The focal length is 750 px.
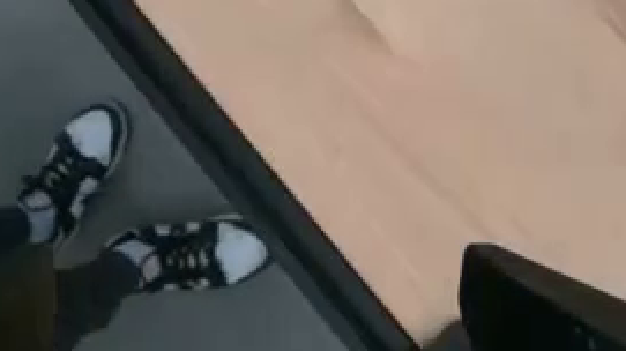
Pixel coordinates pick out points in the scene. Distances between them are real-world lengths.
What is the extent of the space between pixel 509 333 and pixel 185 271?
41.50 inches

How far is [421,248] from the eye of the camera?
0.243 metres

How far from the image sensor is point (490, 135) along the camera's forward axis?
0.229 meters

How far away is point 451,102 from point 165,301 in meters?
1.042

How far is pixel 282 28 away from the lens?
24.2 cm

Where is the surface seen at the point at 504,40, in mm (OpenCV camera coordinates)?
(53, -39, 222)

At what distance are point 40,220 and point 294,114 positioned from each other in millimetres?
1081

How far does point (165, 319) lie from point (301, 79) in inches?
40.75

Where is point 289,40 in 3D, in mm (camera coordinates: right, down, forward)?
(-8, -44, 242)

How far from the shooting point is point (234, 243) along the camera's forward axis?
1123 mm

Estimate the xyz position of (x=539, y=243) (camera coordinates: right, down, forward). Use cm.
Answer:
(6.4, 1.9, 23.1)

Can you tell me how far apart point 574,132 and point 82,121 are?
41.96 inches

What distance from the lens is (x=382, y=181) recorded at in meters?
0.242

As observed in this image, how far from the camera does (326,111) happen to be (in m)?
0.244

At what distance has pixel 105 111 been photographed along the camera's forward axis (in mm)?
1172

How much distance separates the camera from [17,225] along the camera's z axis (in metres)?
1.202

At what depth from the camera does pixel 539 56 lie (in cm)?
22.0

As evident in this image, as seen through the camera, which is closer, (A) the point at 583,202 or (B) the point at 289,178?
(A) the point at 583,202
